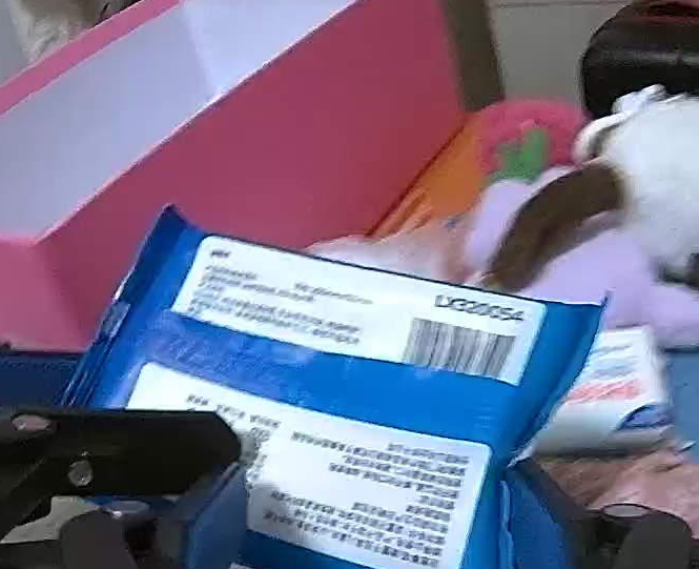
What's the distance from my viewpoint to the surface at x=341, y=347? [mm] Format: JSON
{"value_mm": 168}

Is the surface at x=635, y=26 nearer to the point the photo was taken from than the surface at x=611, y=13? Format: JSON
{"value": true}

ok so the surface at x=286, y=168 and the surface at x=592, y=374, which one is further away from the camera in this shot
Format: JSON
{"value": "surface at x=286, y=168"}

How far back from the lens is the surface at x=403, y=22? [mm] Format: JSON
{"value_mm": 400}

